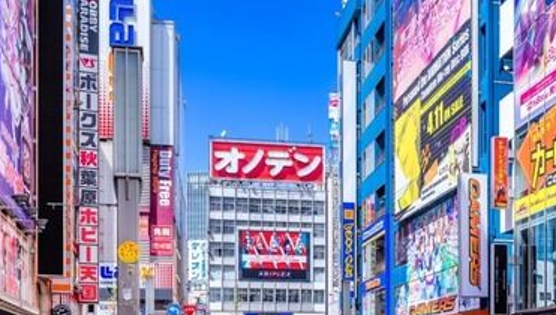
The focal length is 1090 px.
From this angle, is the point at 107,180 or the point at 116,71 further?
the point at 107,180

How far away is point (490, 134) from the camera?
42.3 m

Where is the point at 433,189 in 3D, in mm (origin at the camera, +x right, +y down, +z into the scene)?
(7044, 1456, 49029)

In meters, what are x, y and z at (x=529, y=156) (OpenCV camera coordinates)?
(8.36, -0.03, 35.96)

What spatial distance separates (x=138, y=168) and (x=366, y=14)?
193ft

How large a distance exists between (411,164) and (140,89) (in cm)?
4164

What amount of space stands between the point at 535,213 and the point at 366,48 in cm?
3587

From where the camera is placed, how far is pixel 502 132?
41.5m

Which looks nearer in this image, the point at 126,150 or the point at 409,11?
the point at 126,150

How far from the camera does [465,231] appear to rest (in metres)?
40.6

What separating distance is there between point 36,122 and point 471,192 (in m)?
16.8

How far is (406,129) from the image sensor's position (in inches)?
2204

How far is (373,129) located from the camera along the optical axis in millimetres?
65688

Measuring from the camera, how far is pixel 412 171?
53.7m

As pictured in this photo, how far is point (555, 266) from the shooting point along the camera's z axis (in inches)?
1334

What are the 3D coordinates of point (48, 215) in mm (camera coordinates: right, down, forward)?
(-9193, 2317, 43825)

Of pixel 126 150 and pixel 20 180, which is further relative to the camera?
pixel 20 180

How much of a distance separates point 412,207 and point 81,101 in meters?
17.0

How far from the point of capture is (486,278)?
40355mm

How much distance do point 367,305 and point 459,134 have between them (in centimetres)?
2349

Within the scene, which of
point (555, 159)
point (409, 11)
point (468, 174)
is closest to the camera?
point (555, 159)

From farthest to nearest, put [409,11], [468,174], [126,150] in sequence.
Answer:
[409,11]
[468,174]
[126,150]

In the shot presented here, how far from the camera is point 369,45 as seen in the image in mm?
69297
